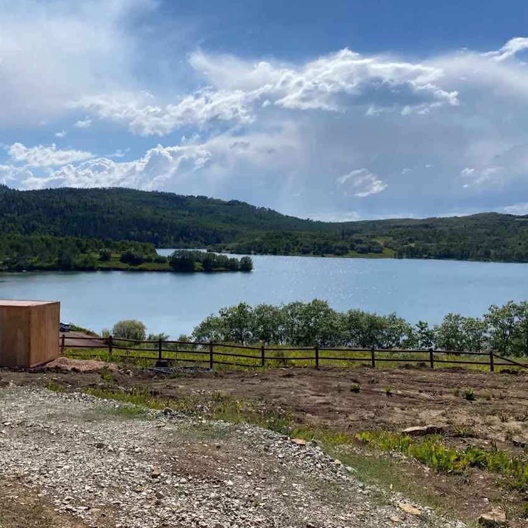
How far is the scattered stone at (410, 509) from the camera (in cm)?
783.2
